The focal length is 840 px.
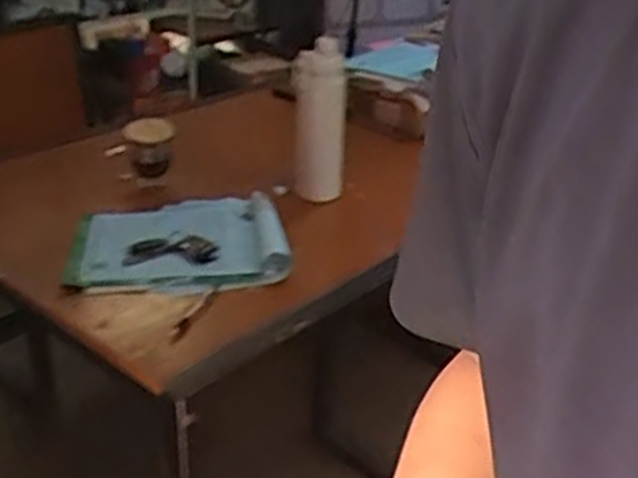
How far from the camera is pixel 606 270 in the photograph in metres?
0.25

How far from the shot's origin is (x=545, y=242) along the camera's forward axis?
28.0 cm

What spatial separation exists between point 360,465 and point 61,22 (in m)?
1.16

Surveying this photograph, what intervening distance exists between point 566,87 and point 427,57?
4.698 ft

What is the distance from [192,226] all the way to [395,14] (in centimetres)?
149.4

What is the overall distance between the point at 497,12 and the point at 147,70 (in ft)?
6.66

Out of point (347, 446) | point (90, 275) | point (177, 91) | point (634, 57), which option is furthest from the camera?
point (177, 91)

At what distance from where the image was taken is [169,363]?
40.31 inches

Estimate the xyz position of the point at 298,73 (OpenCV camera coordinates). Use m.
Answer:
(-0.028, -0.235, 1.190)

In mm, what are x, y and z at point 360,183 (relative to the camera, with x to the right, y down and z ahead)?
(69, -92, 1382)

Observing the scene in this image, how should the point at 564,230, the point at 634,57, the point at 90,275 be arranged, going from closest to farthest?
the point at 634,57, the point at 564,230, the point at 90,275

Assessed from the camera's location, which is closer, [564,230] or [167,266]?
[564,230]

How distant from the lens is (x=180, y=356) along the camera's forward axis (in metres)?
1.04

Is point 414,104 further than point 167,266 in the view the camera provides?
Yes

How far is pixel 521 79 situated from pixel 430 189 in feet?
0.38

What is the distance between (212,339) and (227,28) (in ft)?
4.67

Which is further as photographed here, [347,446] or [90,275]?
[347,446]

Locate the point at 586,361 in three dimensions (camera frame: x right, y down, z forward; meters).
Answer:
(0.086, 0.040, 0.267)

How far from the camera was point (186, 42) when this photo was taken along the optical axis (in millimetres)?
2301

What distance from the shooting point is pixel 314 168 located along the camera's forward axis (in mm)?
1256

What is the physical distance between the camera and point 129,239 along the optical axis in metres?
1.20

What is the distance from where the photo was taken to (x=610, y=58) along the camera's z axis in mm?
249

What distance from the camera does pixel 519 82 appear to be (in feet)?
0.93
